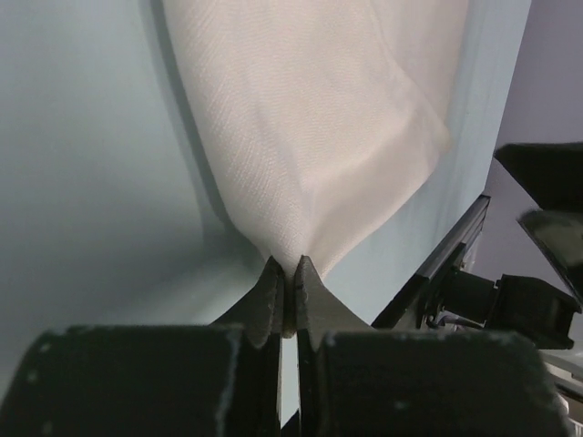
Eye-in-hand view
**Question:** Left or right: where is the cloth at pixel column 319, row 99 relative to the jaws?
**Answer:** right

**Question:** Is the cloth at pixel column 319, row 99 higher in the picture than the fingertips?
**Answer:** yes

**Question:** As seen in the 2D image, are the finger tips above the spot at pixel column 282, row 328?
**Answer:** yes

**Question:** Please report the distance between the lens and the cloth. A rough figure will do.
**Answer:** around 15 centimeters

